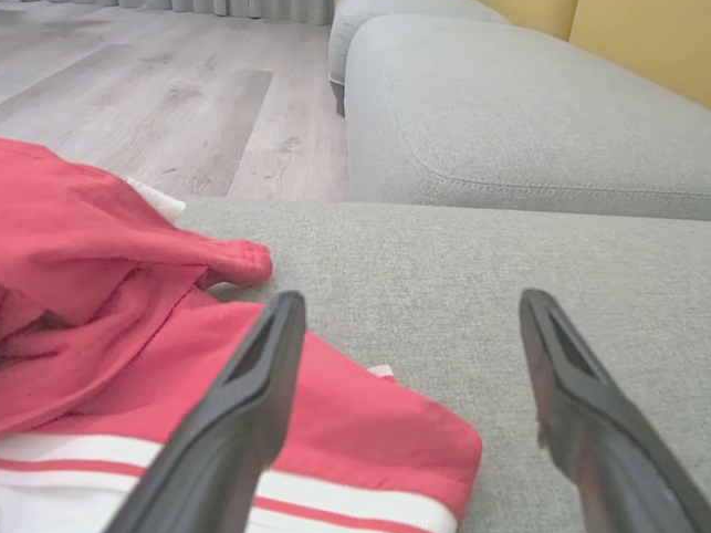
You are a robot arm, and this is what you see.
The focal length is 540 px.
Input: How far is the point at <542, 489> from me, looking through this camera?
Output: 16.7 cm
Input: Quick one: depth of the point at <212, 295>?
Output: 25.0 cm
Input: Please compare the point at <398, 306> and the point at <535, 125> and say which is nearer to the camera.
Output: The point at <398, 306>
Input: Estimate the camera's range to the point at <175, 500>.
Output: 6.4 cm
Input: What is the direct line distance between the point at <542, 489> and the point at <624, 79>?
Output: 90.5 cm
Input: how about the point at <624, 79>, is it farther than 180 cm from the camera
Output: Nope
